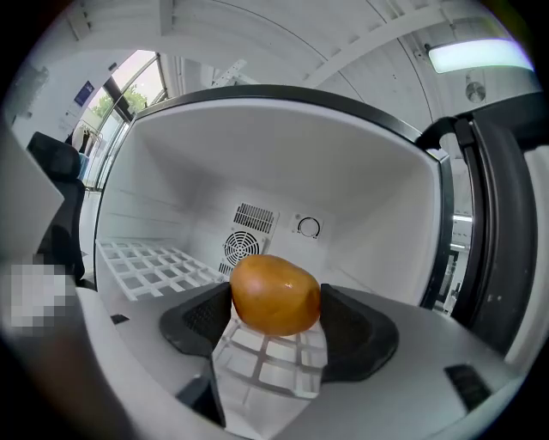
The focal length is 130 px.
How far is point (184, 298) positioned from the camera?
52 millimetres

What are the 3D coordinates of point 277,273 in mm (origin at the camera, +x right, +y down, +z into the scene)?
(2, 37, 85)

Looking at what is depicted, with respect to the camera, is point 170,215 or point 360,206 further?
point 170,215

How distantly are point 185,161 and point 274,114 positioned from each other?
0.242 m

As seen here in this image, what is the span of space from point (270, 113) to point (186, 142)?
0.493ft

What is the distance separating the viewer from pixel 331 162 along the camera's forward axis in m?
0.111

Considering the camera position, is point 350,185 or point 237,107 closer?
point 237,107

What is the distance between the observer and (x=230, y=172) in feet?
0.752

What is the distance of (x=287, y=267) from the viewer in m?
0.093

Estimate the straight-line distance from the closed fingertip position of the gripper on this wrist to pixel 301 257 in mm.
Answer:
162

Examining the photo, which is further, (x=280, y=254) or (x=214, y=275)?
(x=280, y=254)

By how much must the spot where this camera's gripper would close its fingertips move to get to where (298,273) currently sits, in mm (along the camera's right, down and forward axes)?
(25, -13, -15)

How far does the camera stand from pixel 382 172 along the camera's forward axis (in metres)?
0.088

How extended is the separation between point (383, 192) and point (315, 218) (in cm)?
15.9

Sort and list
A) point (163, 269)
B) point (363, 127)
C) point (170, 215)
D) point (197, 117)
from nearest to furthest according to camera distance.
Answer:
1. point (363, 127)
2. point (197, 117)
3. point (163, 269)
4. point (170, 215)

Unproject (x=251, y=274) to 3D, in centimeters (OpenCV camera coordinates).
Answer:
(-1.6, 3.8, 8.6)

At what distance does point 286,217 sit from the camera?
0.270 m

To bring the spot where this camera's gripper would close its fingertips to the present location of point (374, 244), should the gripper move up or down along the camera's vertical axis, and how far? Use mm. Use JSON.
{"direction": "up", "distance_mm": 28}

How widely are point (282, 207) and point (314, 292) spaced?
20.3cm

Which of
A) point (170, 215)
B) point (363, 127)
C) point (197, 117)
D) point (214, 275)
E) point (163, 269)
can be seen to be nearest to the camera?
point (363, 127)

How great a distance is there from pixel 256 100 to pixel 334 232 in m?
0.240

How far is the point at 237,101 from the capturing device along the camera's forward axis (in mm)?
79

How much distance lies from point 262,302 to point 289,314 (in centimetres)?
2.0

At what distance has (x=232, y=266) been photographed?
26.6cm

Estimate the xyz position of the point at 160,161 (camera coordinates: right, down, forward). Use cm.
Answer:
(-21.4, -11.0, 18.6)

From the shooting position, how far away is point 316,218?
0.846ft

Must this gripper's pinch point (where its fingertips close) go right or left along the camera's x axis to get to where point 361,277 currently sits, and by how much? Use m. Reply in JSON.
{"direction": "right", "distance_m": 0.097}
